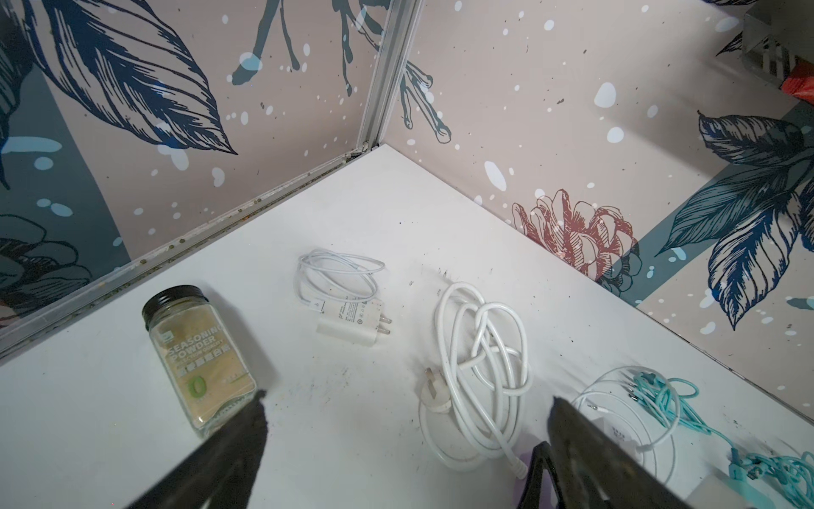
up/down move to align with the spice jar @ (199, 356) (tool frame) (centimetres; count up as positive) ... -7
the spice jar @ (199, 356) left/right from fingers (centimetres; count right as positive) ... -15
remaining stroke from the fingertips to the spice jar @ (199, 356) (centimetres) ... 9
